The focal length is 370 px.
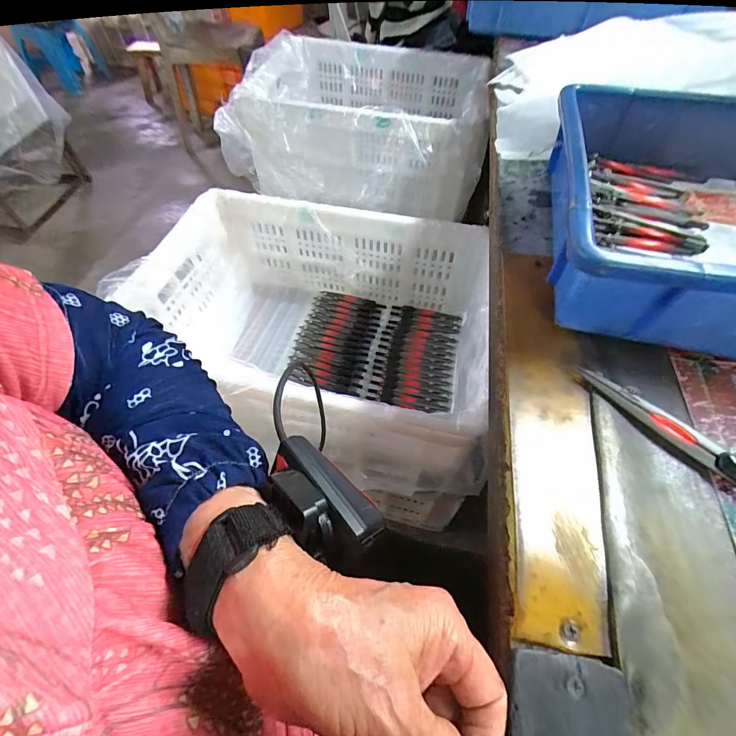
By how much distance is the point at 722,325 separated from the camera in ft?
0.79

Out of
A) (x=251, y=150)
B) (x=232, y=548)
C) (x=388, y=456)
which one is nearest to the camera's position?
(x=232, y=548)

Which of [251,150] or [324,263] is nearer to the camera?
[324,263]

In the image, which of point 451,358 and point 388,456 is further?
point 451,358

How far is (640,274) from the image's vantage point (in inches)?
8.55

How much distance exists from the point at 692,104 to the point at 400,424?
1.345 feet

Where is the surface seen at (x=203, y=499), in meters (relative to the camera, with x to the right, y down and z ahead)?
(-0.076, 0.061, 0.173)

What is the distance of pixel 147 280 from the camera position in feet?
1.72

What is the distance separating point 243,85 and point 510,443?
2.720 ft

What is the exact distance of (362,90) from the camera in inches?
36.63

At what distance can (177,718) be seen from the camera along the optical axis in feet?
0.52

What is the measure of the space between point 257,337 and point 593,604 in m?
0.60

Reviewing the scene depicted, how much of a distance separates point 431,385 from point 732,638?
44.2cm

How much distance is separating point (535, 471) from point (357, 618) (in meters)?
0.13

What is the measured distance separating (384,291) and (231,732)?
0.61 m

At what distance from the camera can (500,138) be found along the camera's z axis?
0.45 m

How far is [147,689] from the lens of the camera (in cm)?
15.1

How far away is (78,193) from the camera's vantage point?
1486 mm

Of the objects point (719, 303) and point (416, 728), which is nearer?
point (416, 728)

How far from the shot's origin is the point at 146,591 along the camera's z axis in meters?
0.16

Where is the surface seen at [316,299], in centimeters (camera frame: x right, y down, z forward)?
(-9.9, -13.2, 71.5)

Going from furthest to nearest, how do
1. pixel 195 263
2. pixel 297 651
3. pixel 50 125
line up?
1. pixel 50 125
2. pixel 195 263
3. pixel 297 651

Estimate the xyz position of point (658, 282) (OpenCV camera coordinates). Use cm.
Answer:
(17.2, -5.1, 22.0)
